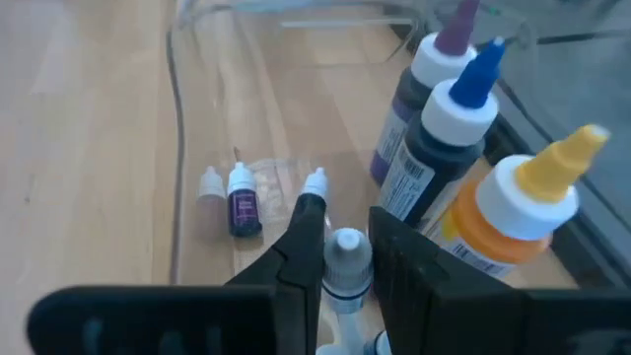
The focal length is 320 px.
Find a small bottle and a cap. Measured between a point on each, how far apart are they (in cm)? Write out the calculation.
Small bottle: pixel (507, 212), depth ≈ 10.7 cm
Cap: pixel (211, 181), depth ≈ 20.7 cm
Offset across the image ≈ 13.2 cm
Depth offset = 20.7 − 10.7 = 10.0 cm
Straight-line distance = √(offset across the image² + depth offset²) = √(13.2² + 10.0²) = 16.6 cm
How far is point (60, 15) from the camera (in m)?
0.32
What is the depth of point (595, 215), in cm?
20.2
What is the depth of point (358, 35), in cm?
33.9
